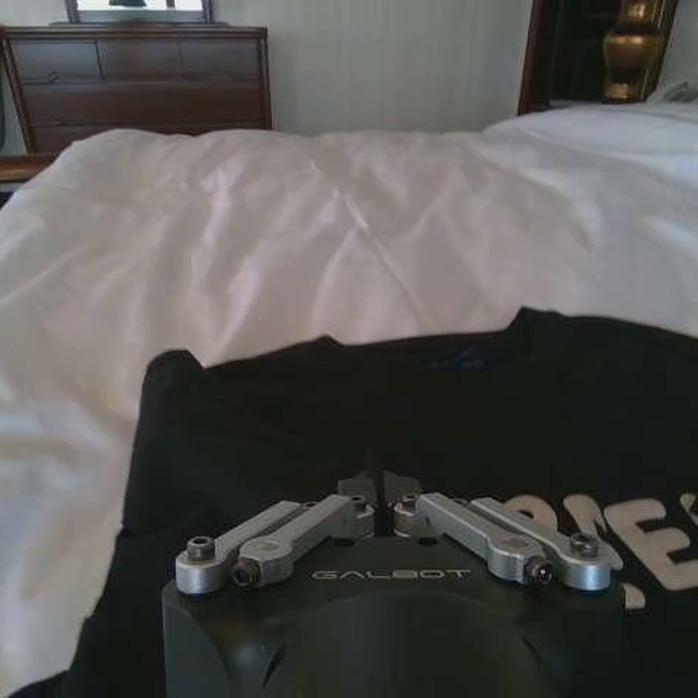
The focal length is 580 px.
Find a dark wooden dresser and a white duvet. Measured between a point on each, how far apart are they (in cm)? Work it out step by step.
Dark wooden dresser: at (86, 80), depth: about 257.7 cm
White duvet: at (226, 246), depth: about 65.3 cm
Difference in the image plane: about 152.4 cm
Depth difference = 257.7 - 65.3 = 192.4 cm
Total distance = sqrt(difference in the image plane^2 + depth difference^2) = sqrt(152.4^2 + 192.4^2) = 245.4 cm
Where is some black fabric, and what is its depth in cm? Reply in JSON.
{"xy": [554, 407], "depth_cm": 37.1}
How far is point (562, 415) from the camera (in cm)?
36.5
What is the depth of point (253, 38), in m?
2.638
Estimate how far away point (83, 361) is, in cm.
42.8
